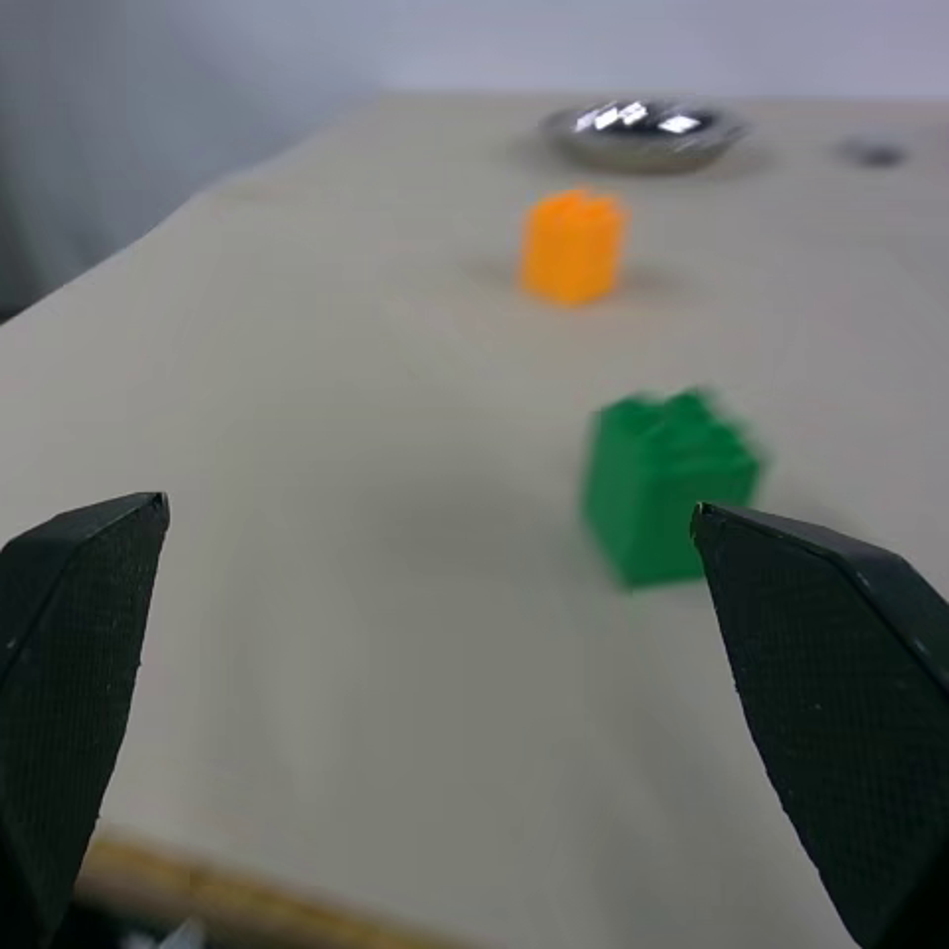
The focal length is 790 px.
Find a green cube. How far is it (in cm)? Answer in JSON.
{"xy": [667, 455], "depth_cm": 20.9}
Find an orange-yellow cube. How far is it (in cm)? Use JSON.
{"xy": [574, 232], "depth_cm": 36.4}
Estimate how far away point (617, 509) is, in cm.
22.5
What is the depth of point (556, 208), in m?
0.372
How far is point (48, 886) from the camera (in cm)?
6.6
